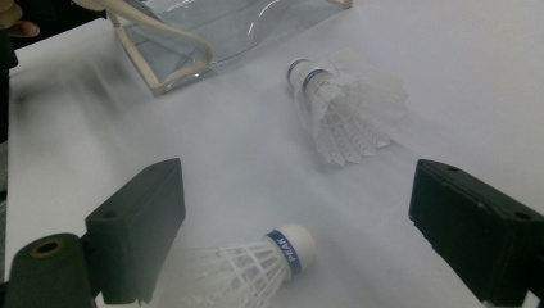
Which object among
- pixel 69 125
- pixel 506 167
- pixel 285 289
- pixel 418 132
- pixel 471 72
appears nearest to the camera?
pixel 285 289

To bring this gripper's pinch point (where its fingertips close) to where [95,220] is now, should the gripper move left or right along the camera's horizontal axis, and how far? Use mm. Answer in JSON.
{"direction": "left", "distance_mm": 47}

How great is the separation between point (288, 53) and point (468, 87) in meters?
0.16

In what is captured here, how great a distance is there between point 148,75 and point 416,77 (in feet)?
0.84

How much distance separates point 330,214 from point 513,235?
11.2cm

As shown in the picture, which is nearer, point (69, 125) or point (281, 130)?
point (281, 130)

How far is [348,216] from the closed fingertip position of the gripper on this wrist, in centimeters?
7.3

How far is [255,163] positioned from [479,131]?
0.510 feet

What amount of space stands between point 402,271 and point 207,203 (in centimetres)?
12.3

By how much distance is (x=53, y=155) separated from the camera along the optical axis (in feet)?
0.82

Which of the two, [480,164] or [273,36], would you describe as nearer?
[480,164]

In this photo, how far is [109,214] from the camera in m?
0.06

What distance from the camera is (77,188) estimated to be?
0.720 ft

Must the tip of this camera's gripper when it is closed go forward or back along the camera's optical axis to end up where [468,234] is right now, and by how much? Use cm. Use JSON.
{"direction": "back", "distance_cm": 4.0}

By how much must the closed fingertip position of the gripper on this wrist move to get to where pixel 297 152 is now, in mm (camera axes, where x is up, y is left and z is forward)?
(8, -10, 92)

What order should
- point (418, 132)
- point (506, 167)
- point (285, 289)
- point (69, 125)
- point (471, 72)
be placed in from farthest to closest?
point (69, 125)
point (471, 72)
point (418, 132)
point (506, 167)
point (285, 289)

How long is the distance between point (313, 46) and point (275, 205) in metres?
0.18

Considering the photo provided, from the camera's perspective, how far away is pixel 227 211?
18.3cm

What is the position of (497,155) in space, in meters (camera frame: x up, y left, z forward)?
(-0.002, -0.143, 0.175)

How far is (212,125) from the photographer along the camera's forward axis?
23.8 cm

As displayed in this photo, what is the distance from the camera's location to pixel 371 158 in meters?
0.19

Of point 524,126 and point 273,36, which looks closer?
point 524,126

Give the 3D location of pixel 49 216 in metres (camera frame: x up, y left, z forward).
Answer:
(-0.047, 0.166, 0.207)

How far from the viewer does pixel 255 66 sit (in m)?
0.28

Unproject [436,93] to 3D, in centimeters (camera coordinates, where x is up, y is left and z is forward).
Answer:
(4.8, -13.0, 21.8)

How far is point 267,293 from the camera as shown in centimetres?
12.6

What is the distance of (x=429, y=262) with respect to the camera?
143mm
